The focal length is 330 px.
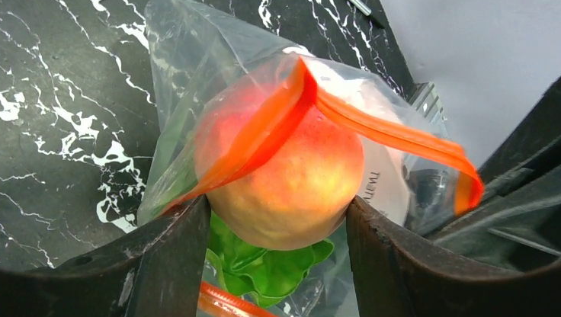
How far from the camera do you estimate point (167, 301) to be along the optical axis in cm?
9.3

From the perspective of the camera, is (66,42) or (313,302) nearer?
(66,42)

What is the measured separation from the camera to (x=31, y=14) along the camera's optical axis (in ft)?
0.87

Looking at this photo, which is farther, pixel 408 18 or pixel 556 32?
pixel 408 18

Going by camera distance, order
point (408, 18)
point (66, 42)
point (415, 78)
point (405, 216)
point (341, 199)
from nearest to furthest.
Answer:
point (341, 199), point (405, 216), point (66, 42), point (408, 18), point (415, 78)

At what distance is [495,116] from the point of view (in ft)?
2.06

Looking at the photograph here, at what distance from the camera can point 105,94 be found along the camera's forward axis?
29.8 centimetres

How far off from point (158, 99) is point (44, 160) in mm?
110

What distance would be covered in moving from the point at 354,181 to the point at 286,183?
2.7 centimetres

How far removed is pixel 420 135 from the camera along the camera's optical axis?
124mm

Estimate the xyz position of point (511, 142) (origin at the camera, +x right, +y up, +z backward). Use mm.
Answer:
(117, 8, -164)

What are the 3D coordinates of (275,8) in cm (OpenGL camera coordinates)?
(-0.6, 19.2, -42.1)

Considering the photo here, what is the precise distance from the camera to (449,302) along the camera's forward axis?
55mm

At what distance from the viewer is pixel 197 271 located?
0.406ft

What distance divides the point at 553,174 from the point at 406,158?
70 mm

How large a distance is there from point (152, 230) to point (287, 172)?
5.0 centimetres

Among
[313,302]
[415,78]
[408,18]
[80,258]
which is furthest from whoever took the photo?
[415,78]

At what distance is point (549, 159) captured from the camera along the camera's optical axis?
0.525 ft

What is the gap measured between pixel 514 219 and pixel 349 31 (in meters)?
0.43

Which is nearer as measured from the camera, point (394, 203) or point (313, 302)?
point (394, 203)

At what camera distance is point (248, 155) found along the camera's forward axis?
0.385ft

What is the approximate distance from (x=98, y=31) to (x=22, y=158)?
0.13 meters

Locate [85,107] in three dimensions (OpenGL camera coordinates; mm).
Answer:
(-171, 45, -288)
